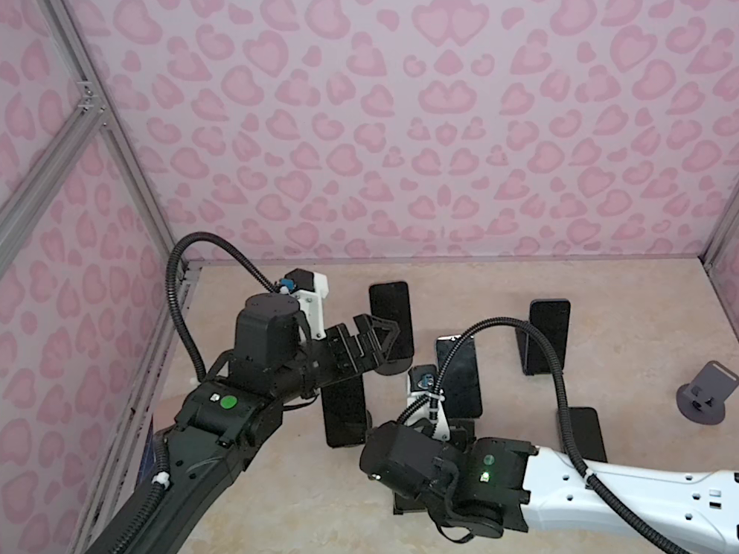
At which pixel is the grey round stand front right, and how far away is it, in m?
(702, 400), 0.957 m
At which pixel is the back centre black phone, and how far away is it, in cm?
(391, 299), 97.2 cm
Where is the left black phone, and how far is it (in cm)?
(344, 406), 90.9 cm
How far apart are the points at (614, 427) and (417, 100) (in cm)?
67.3
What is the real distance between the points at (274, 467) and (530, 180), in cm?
72.2
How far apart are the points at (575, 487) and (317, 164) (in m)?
0.81
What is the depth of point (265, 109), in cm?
98.6
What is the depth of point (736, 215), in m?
1.16
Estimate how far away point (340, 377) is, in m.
0.67
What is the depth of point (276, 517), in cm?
87.6
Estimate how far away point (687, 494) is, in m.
0.46
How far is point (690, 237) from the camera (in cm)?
123.2
